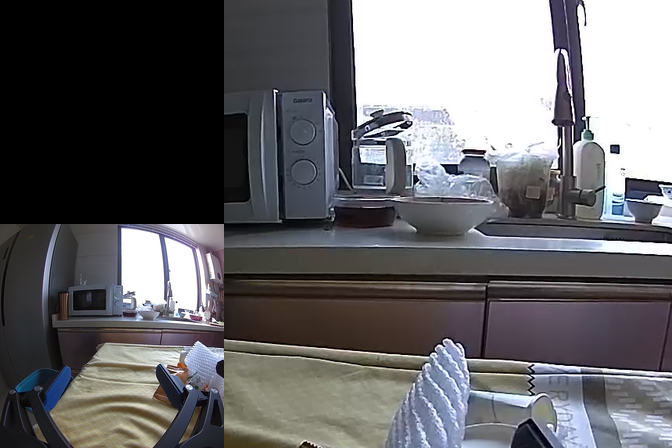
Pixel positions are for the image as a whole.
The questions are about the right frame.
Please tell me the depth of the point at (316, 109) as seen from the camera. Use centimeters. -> About 83.9 cm.
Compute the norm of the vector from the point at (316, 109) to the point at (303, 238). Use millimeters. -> Approximately 261 mm.
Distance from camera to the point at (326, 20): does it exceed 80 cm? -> yep
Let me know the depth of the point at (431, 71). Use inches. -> The camera is 52.8 in from the point at (431, 71).
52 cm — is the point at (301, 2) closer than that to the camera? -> nope
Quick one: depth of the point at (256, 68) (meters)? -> 1.145 m or so.
